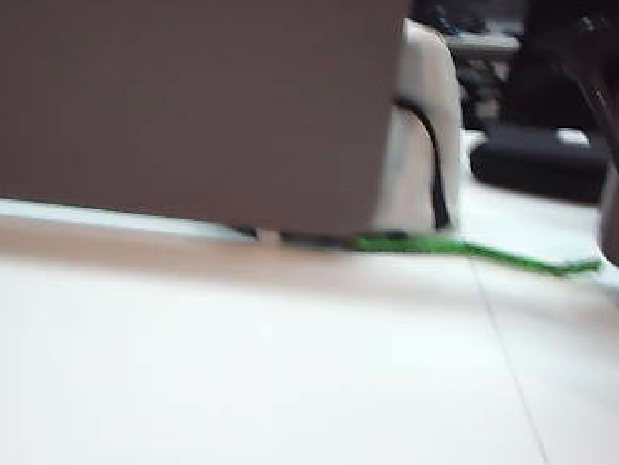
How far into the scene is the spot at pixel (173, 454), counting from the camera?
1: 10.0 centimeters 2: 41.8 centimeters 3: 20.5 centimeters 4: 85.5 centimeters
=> 2
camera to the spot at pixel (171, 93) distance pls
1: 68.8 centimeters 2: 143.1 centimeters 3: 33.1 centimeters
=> 1
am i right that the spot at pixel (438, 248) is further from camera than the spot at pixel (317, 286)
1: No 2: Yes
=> 2
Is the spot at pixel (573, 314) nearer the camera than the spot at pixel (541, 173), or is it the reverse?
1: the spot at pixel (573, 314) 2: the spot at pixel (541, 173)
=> 1
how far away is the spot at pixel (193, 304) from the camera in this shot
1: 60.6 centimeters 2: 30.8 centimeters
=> 1
